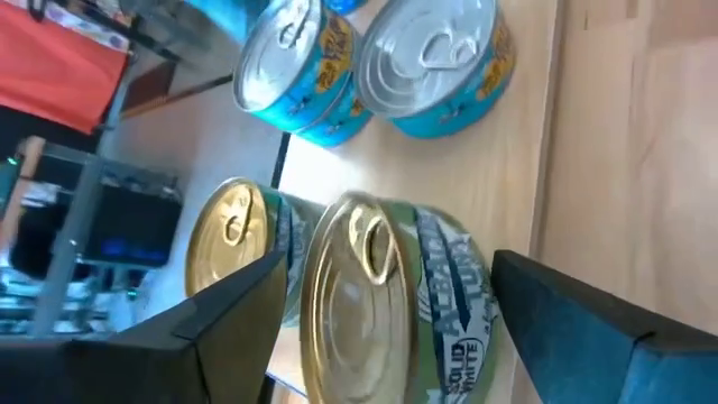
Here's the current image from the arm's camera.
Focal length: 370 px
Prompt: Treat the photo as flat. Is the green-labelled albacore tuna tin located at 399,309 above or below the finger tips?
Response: below

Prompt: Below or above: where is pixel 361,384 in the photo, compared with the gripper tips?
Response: below

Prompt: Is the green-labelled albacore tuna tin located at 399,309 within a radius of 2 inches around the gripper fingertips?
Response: yes

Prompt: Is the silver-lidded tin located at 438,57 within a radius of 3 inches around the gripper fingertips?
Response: no

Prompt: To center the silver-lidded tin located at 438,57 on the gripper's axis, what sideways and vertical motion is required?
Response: right 1.1 inches / up 2.5 inches

